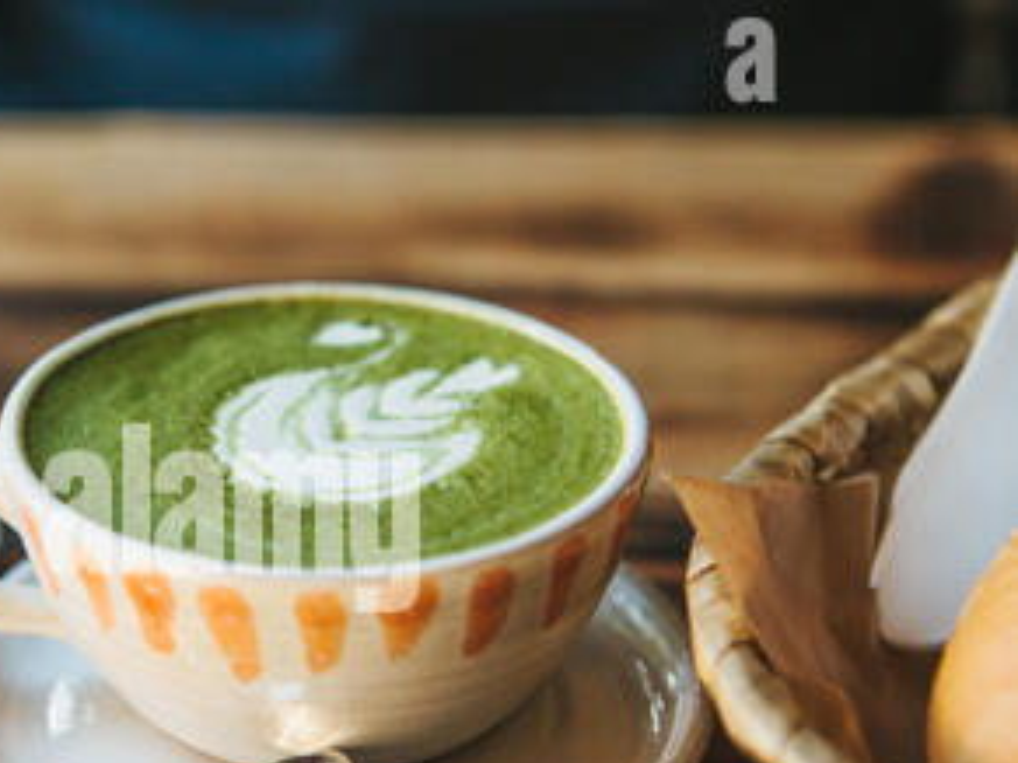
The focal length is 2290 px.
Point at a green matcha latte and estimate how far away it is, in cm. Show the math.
Position in the image: (320, 428)
Edges: (26, 428), (620, 428)
Size in the image = 620 − 26 = 594 px
Real size ≈ 10.8 cm
Depth = focal length × real size ÷ size in the image = 2290 × 10.8 ÷ 594 = 41.6 cm
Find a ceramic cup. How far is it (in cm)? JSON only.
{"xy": [250, 614], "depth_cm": 37.0}
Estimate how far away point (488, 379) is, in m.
0.431
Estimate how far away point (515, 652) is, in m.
0.385
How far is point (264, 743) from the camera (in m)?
0.395
